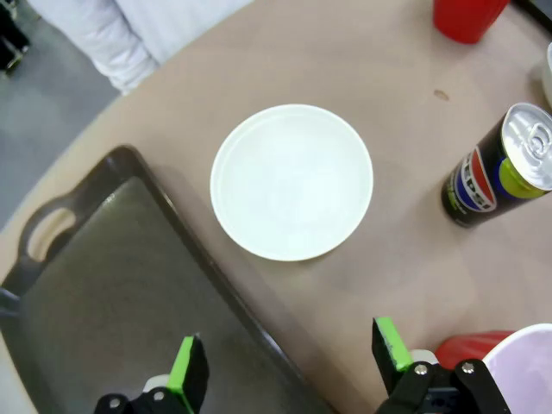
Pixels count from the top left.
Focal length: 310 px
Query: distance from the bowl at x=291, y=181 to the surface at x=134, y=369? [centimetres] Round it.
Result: The vector from the bowl at x=291, y=181 to the surface at x=134, y=369 has a length of 22 cm.
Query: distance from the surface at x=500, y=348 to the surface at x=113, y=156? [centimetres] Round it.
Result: The vector from the surface at x=500, y=348 to the surface at x=113, y=156 has a length of 33 cm.
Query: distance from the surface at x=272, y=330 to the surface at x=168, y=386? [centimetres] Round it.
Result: The vector from the surface at x=272, y=330 to the surface at x=168, y=386 has a length of 15 cm.
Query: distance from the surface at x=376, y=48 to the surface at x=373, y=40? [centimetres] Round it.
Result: The vector from the surface at x=376, y=48 to the surface at x=373, y=40 has a length of 1 cm.
